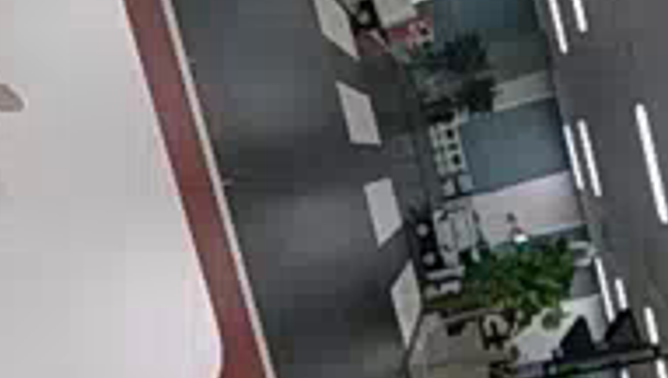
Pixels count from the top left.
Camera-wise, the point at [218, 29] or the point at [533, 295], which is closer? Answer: point at [218, 29]
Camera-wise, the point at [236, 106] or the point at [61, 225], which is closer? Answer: point at [61, 225]
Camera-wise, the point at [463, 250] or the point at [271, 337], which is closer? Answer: point at [271, 337]
